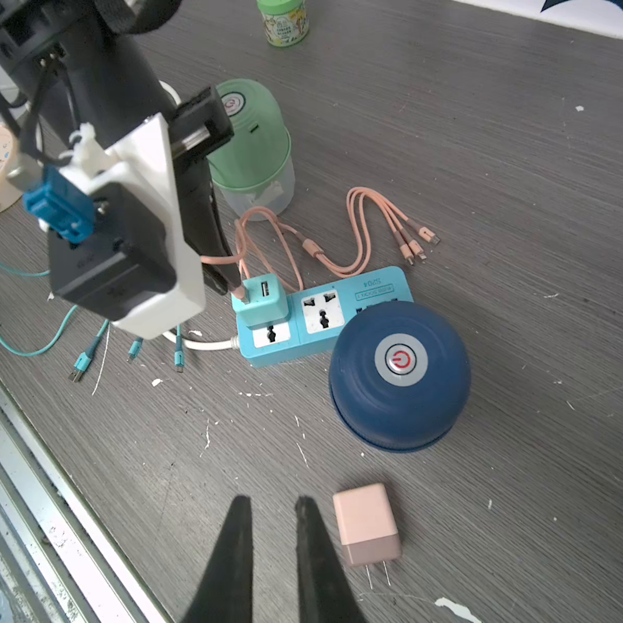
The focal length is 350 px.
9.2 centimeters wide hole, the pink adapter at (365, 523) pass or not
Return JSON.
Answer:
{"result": true}
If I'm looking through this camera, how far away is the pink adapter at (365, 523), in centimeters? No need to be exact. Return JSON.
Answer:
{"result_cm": 25}
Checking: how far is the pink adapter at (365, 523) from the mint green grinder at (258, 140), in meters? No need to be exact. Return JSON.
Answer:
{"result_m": 0.30}
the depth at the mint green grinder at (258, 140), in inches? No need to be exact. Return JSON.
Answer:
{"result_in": 12}
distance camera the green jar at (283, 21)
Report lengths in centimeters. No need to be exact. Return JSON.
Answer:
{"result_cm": 46}
